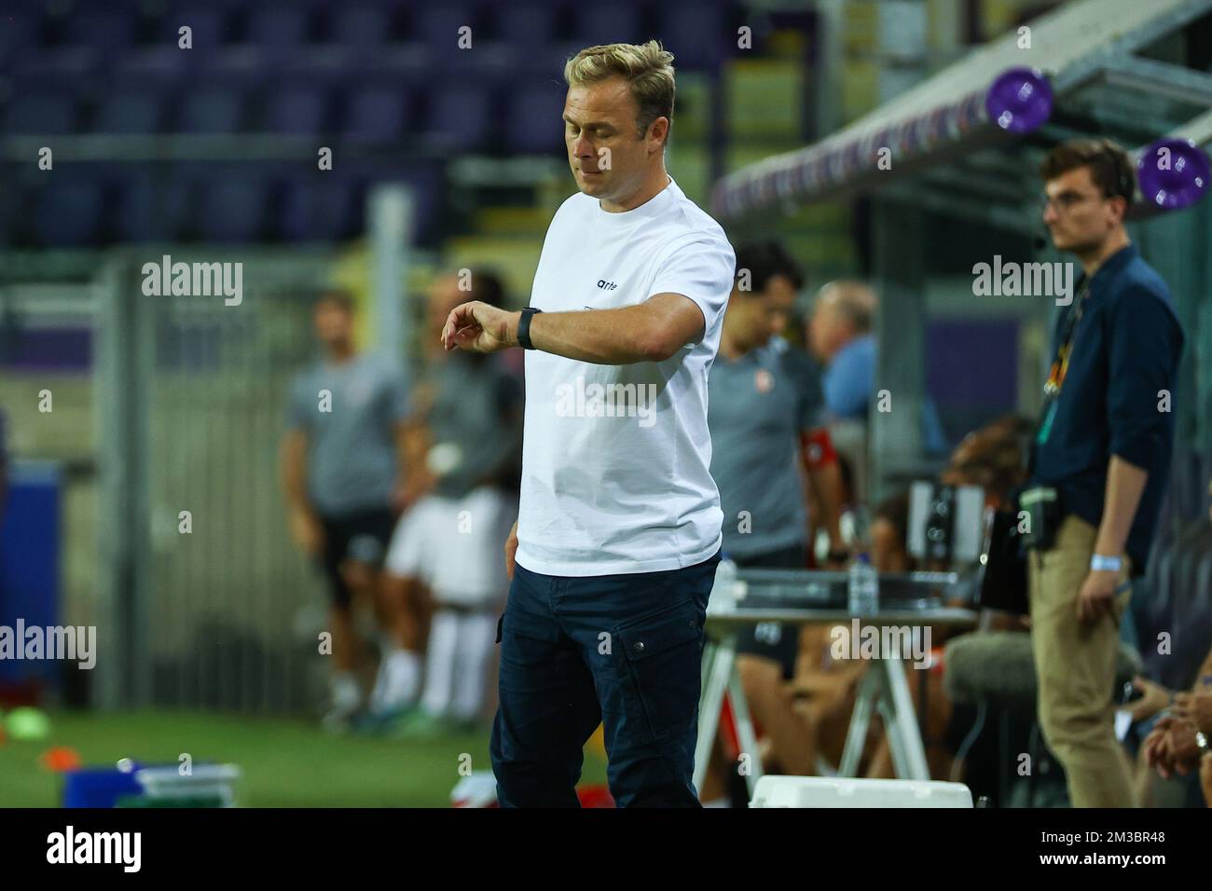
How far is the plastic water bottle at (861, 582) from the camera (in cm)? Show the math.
Opposite edges: (863, 553), (863, 618)
Actual size ≈ 17.4 cm
Apparent size = 618 − 553 = 65 px
Focal length ≈ 1950 px
Depth = focal length × actual size ÷ apparent size = 1950 × 17.4 ÷ 65 = 522.0 cm
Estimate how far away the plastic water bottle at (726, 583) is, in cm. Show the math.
Opposite edges: (732, 561), (719, 614)
Actual size ≈ 14.9 cm
Apparent size = √((732 − 719)² + (614 − 561)²) = 55 px
Depth = focal length × actual size ÷ apparent size = 1950 × 14.9 ÷ 55 = 528.3 cm
